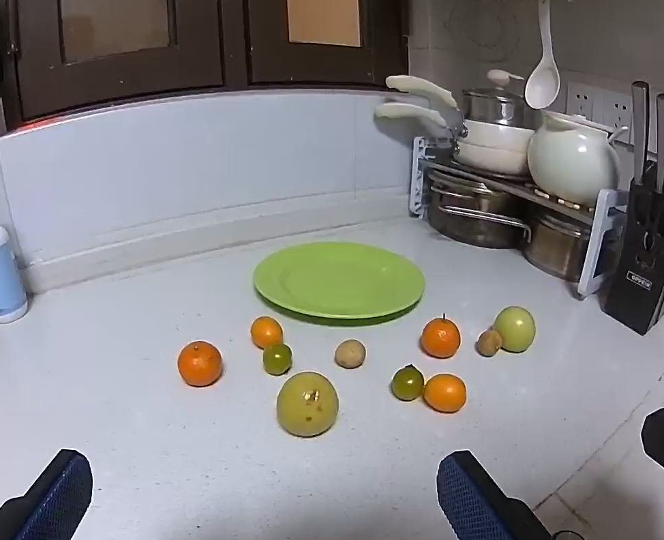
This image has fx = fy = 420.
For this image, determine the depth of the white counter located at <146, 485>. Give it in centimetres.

Approx. 25.0 centimetres

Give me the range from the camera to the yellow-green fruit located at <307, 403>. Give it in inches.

Approx. 11.5 inches

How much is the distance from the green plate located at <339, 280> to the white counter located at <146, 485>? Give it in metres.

Approx. 0.365 metres

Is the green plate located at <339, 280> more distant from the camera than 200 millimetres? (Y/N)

Y

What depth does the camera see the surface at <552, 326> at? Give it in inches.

Approx. 19.2 inches

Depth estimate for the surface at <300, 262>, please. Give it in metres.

Approx. 0.594 metres

